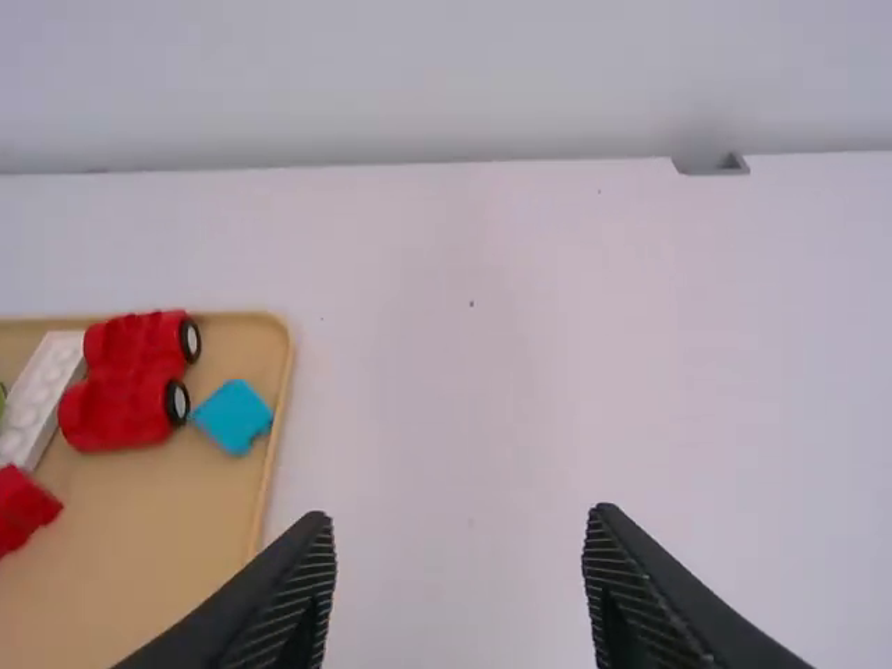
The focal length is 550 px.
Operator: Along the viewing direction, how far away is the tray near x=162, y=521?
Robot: 286 mm
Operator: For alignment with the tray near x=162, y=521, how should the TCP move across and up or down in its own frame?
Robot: 157 mm to the left and 140 mm down
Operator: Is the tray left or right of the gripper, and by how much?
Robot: 157 mm to the left
